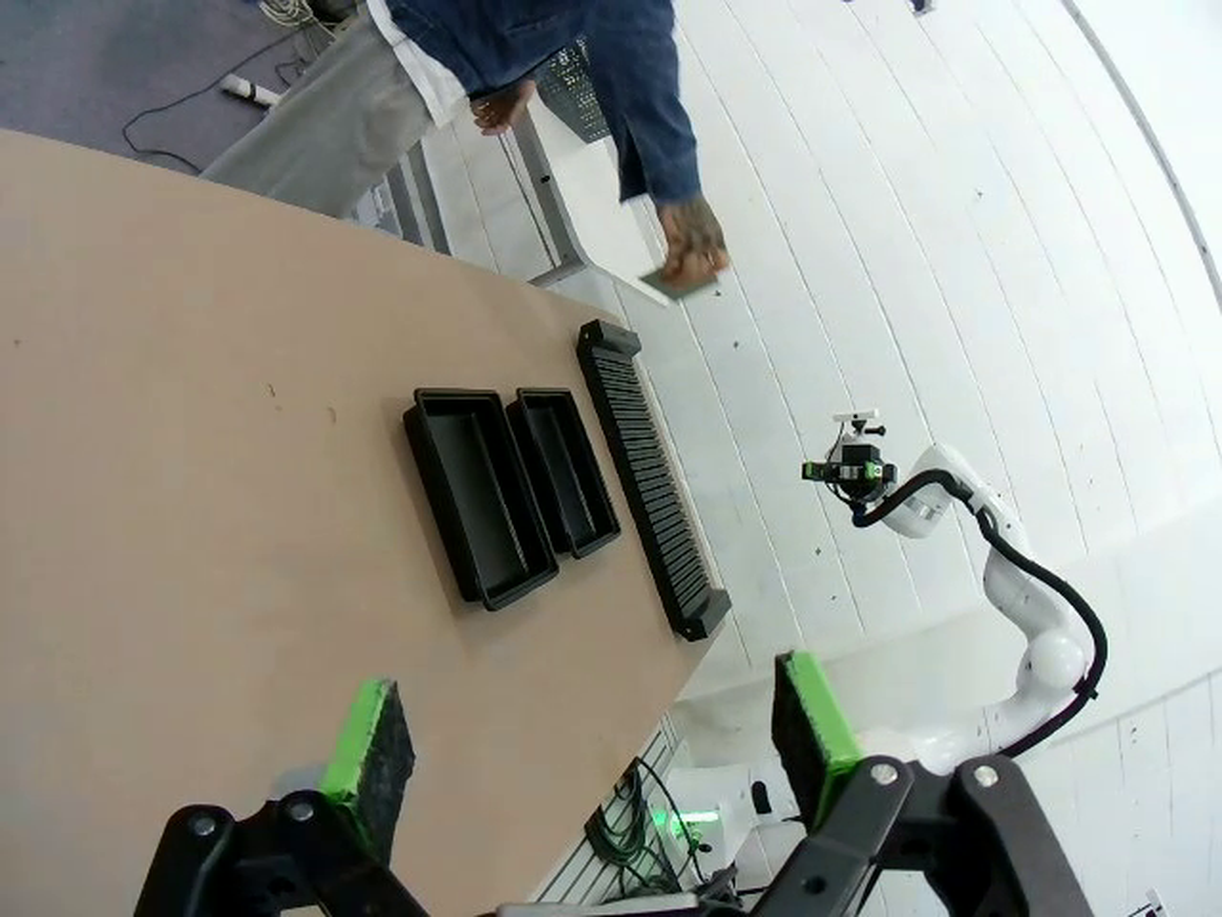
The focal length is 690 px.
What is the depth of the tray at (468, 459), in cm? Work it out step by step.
Actual size ≈ 18.9 cm
Opposite edges: (444, 391), (516, 598)
Size in the image = √((516 − 444)² + (598 − 391)²) = 219 px
Depth = focal length × actual size ÷ size in the image = 690 × 18.9 ÷ 219 = 59.5 cm
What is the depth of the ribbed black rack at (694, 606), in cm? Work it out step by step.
Actual size ≈ 47.9 cm
Opposite edges: (598, 321), (707, 635)
Size in the image = √((707 − 598)² + (635 − 321)²) = 332 px
Depth = focal length × actual size ÷ size in the image = 690 × 47.9 ÷ 332 = 99.6 cm
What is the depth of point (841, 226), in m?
1.988
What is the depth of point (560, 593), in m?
0.699
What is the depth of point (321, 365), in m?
0.486
